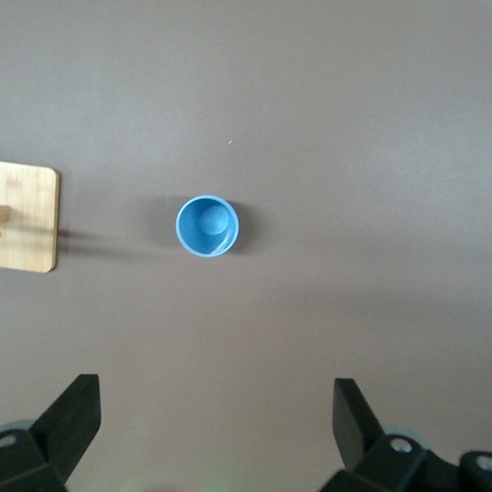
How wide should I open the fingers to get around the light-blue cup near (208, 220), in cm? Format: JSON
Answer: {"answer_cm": 8.9}
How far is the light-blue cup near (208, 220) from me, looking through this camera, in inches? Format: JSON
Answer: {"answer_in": 23.6}
